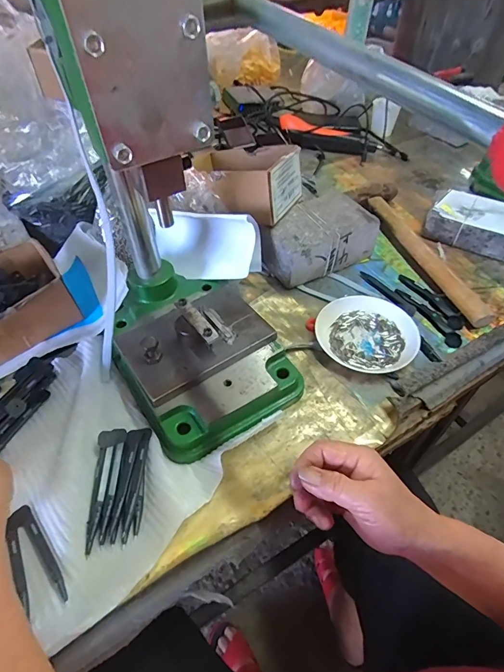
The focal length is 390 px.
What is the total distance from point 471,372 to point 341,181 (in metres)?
0.448

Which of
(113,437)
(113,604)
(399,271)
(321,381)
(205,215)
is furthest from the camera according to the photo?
(399,271)

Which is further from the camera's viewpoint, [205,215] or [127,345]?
[205,215]

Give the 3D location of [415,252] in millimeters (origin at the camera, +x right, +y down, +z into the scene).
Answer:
(234, -120, 560)

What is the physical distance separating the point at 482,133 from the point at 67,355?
0.449 meters

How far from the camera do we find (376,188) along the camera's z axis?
65.0 centimetres

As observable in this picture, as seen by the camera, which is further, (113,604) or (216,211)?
(216,211)

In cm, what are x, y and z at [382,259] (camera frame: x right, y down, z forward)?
(19.1, -11.1, 57.0)

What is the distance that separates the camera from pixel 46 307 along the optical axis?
1.442ft

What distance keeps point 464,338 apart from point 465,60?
159.4cm

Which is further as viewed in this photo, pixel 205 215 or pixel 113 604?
pixel 205 215

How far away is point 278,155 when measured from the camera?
55.7 centimetres

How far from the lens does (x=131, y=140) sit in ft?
0.797

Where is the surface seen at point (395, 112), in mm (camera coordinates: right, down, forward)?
(291, -451, 797)

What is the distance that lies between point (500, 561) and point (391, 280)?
13.99 inches

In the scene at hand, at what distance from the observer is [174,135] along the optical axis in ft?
0.841

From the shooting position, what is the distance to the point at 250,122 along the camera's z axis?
0.883 metres

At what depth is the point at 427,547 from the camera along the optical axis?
0.906 ft

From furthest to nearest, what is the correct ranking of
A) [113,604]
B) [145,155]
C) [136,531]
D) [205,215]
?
[205,215]
[136,531]
[113,604]
[145,155]

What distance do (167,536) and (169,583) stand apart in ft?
0.140

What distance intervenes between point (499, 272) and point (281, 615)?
0.706 metres

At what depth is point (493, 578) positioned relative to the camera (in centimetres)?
28.0

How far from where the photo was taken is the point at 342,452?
306 mm
